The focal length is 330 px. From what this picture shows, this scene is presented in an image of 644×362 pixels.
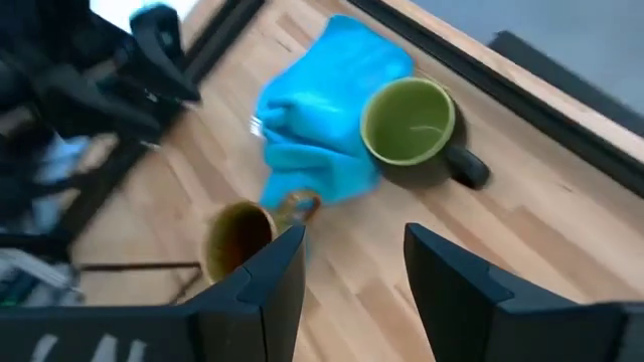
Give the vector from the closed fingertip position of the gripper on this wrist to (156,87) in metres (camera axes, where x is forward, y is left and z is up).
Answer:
(0.164, 0.155, 0.097)

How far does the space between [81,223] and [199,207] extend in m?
0.334

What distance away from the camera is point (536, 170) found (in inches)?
13.40

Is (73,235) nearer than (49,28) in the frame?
No

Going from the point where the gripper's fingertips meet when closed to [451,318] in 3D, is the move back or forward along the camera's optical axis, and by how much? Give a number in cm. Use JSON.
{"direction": "back", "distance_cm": 3.4}

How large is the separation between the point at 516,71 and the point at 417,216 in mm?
195

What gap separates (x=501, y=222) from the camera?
1.130 ft

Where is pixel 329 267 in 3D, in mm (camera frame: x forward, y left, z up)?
(418, -1, -110)

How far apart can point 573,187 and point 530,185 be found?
0.120 feet

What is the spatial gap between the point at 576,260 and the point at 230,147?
0.479m

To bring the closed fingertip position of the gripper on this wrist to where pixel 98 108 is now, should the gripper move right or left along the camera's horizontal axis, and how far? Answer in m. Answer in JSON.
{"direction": "left", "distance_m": 0.187}

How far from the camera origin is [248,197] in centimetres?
50.2

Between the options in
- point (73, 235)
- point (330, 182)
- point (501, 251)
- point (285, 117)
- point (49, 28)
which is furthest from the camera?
point (73, 235)

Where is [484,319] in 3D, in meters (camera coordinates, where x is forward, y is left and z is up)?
(0.062, -0.030, -0.026)

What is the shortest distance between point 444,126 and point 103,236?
26.01 inches

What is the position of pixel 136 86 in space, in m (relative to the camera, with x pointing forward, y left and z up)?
(0.272, 0.161, 0.079)

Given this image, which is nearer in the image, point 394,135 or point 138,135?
point 138,135

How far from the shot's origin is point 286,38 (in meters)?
0.542

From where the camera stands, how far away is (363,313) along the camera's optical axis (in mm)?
386

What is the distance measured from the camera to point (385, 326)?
372 mm

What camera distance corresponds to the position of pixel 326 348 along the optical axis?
39.6 cm

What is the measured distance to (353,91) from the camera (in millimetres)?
447

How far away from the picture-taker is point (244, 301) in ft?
0.191

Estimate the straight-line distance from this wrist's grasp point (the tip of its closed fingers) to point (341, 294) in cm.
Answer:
31.8

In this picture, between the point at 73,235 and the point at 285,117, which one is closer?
the point at 285,117

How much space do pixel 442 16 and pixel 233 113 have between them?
1.151ft

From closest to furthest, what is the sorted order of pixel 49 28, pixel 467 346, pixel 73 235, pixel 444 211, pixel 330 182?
pixel 467 346 → pixel 49 28 → pixel 444 211 → pixel 330 182 → pixel 73 235
